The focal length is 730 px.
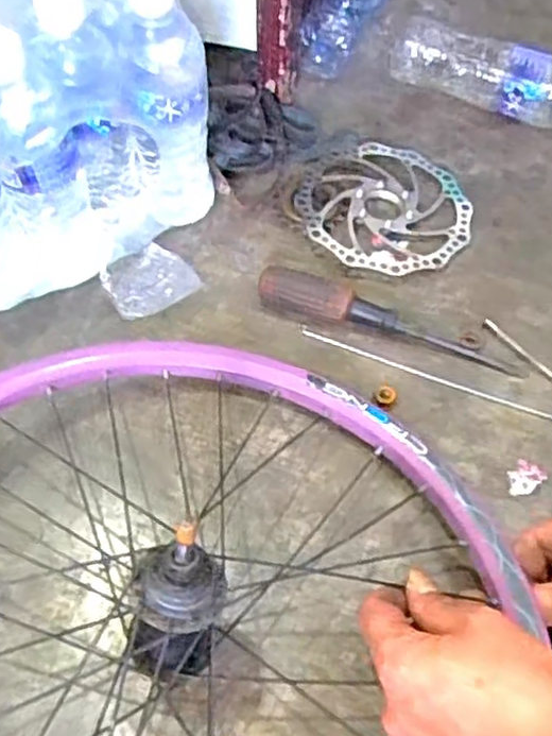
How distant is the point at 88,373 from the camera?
51.9 centimetres

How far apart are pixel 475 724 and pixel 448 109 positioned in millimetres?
583

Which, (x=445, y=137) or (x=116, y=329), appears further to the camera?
(x=445, y=137)

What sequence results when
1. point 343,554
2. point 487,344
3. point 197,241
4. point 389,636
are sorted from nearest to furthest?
point 389,636 → point 343,554 → point 487,344 → point 197,241

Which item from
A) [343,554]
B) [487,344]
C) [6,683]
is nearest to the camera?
[6,683]

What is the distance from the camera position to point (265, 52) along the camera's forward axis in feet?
2.228

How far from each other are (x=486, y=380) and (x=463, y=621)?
23.4 cm

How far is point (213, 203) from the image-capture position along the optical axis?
2.157 ft

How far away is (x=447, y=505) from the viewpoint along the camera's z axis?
1.609ft

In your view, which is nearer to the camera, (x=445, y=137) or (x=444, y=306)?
(x=444, y=306)

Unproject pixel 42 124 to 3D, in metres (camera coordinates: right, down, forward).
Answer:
(-0.157, -0.164, 0.476)

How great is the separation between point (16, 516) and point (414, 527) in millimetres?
277

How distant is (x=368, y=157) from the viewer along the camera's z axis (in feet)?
2.248

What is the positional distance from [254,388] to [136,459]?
0.337 feet

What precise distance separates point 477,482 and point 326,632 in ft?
0.493

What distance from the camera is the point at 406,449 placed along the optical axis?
0.511 meters

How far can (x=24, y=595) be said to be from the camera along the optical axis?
0.482m

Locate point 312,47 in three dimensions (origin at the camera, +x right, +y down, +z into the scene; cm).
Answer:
(3.7, -32.6, 73.5)

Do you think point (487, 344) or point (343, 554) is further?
point (487, 344)

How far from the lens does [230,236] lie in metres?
0.648

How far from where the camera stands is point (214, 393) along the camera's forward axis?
55.8 cm

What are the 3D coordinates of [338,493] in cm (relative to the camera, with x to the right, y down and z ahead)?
(4.3, 8.8, 52.6)

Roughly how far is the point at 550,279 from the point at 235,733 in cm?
43.2
